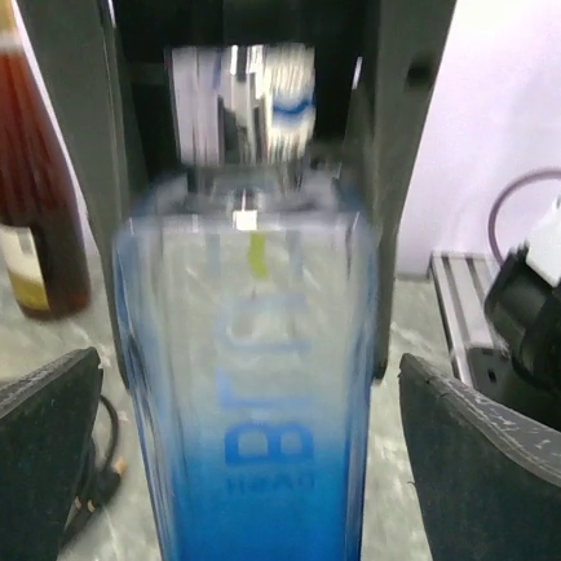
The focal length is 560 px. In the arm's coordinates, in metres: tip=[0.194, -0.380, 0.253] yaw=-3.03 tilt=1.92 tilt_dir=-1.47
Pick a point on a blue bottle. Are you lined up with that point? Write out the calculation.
Blue bottle: at (247, 241)
Spot straight below the gripper: (248, 365)
Error right in the image ≈ 0.001 m
Error up in the image ≈ -0.011 m, after correcting for the viewing angle (in raw pixels, the point is above the landing spot)
Image right, in the arm's axes = (cos(yaw), sin(yaw)) = (cos(-3.03), sin(-3.03)) = (-0.994, -0.111)
Image up, in the arm's axes = (-sin(yaw), cos(yaw)) = (0.111, -0.994)
Move = error right × image right + error up × image up = 0.001 × (-0.994, -0.111) + (-0.011) × (0.111, -0.994) = (-0.002, 0.011) m
New position = tip + move = (0.194, -0.380) + (-0.002, 0.011) = (0.192, -0.369) m
Distance to move = √((-0.002)² + 0.011²) = 0.011 m
Lined up (within 0.02 m)? 0.011 < 0.02, so yes
